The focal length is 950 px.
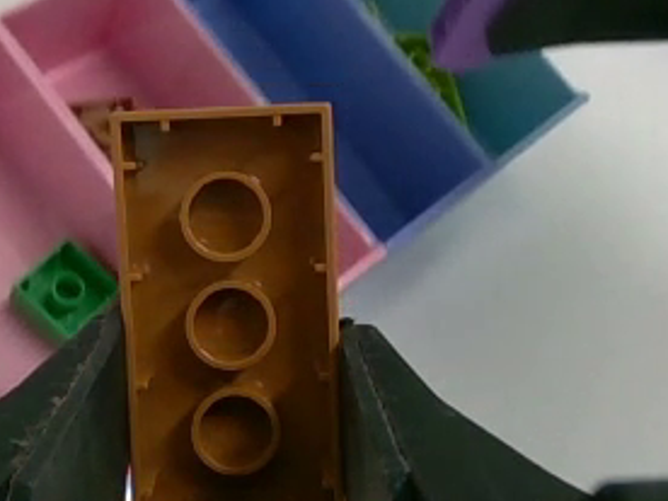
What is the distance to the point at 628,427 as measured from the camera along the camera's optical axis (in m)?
0.490

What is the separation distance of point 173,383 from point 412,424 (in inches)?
2.00

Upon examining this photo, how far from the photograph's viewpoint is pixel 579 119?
561mm

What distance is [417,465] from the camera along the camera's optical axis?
0.089m

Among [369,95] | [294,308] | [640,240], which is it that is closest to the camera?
[294,308]

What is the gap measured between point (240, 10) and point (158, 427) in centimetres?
37.9

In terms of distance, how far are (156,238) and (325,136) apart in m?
0.029

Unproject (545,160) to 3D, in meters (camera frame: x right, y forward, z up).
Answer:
(0.118, 0.538, 0.050)

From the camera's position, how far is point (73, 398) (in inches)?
4.25

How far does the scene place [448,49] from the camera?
13.08 inches

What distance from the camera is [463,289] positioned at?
0.483 m

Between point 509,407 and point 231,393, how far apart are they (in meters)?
0.350

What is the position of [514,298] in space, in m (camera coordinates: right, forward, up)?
(0.092, 0.493, -0.025)

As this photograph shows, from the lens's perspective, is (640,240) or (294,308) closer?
(294,308)

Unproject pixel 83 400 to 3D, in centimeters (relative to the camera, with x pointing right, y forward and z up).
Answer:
(-2.9, 10.9, -1.7)

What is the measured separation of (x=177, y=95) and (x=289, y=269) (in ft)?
1.002

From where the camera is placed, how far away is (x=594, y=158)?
0.554 m

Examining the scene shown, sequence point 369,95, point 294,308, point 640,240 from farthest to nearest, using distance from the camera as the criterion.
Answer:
point 640,240, point 369,95, point 294,308

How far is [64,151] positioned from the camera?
0.365 meters

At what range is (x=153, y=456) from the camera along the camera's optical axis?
140 millimetres

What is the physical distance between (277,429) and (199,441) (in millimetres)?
11
